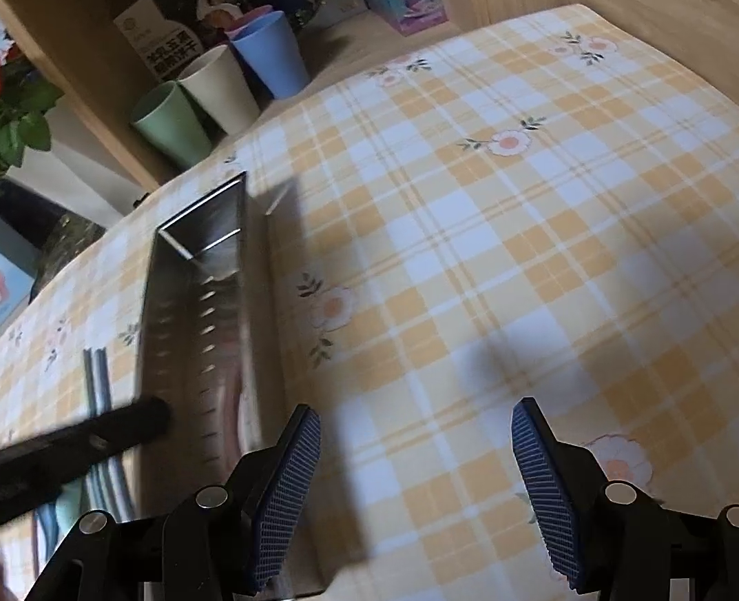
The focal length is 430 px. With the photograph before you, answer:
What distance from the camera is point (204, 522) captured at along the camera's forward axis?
67 mm

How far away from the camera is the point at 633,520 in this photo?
6.1cm

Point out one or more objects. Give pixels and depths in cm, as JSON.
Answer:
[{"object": "tray", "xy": [193, 295], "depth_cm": 31.6}]

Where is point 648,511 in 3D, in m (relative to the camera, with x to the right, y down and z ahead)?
(0.053, 0.041, 0.062)

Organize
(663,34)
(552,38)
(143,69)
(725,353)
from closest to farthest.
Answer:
(725,353), (663,34), (552,38), (143,69)

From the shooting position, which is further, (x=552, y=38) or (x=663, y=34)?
(x=552, y=38)

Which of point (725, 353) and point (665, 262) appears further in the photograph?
point (665, 262)

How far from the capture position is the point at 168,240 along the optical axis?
0.32m

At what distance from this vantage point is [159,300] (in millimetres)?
284

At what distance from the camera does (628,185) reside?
0.723ft

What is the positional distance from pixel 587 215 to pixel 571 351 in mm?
87

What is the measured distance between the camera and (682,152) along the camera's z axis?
216 millimetres

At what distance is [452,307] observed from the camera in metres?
0.22

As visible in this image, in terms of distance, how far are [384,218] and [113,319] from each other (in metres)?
0.27

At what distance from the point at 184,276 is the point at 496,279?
0.24m

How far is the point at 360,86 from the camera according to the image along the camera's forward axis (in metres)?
0.39

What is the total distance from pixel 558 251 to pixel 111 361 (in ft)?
1.17

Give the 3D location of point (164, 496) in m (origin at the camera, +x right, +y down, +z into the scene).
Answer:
(-0.119, 0.109, 0.203)
